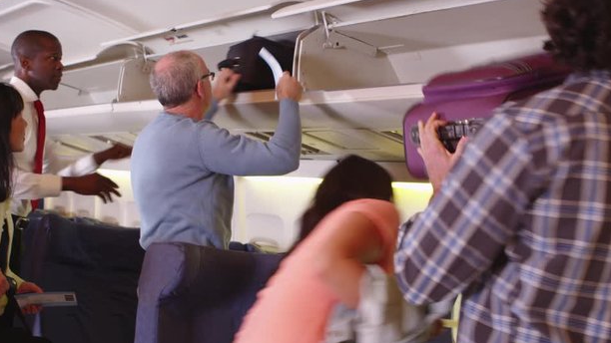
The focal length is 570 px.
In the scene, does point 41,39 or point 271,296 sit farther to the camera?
point 41,39

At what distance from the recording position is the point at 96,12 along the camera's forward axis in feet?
9.70

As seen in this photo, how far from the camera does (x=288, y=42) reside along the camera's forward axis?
216 cm

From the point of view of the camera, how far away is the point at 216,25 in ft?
7.40

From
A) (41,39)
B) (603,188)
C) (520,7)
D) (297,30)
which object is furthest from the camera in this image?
(41,39)

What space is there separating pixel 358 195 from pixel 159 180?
836 mm

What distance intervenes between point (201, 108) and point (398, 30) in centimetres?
74

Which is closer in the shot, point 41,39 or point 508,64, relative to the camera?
point 508,64

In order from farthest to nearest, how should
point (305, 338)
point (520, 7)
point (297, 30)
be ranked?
point (297, 30) > point (520, 7) > point (305, 338)

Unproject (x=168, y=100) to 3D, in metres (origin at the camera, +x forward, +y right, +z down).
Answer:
(1.95, -0.47, -0.25)

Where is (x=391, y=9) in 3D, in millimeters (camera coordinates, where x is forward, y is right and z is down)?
(1781, 272, -511)

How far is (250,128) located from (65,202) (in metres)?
2.93

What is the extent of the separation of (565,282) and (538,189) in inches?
5.8

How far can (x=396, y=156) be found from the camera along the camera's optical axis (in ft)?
7.71

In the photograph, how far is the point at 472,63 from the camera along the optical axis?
6.68ft

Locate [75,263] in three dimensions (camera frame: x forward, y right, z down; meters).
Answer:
(2.28, -0.92, 0.37)

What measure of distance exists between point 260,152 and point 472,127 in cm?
76

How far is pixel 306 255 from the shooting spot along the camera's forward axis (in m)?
1.01

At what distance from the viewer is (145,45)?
2.66 metres

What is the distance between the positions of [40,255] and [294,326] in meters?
1.59

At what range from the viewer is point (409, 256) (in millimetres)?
910

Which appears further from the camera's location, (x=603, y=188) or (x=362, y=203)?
(x=362, y=203)

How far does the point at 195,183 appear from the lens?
1.87 meters
